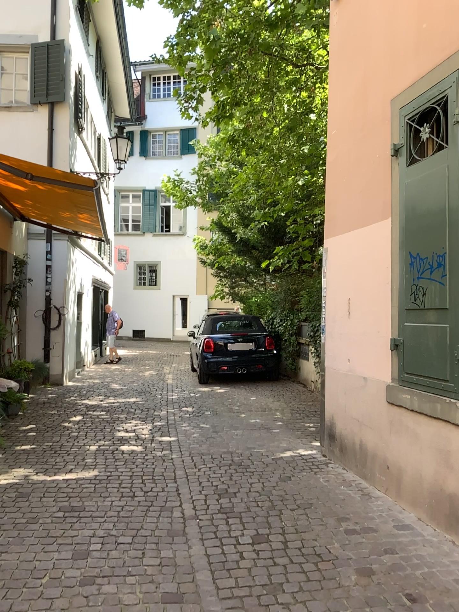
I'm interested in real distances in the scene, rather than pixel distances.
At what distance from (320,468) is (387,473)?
2.61ft

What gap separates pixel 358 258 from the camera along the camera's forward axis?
4520mm

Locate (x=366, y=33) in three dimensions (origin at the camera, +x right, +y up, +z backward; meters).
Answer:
(1.20, 2.39, -4.52)

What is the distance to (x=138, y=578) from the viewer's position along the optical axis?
2742 millimetres

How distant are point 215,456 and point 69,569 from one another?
2.28 m

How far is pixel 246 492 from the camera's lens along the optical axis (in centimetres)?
404

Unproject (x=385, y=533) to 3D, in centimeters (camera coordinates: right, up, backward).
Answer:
(99, -147, -328)

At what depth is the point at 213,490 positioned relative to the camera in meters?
4.09

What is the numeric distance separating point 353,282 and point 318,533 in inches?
86.9

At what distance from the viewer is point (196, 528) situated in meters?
3.38

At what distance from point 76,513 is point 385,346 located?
2.60 metres

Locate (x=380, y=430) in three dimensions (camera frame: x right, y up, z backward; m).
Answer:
(1.20, -1.01, -4.09)

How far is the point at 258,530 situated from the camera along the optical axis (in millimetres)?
3355

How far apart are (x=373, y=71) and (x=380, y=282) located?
5.90 ft

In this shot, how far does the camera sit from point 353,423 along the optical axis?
4.55 metres

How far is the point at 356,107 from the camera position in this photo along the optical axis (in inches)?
181

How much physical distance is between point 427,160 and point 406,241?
0.57 metres

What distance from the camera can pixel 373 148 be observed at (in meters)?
4.29
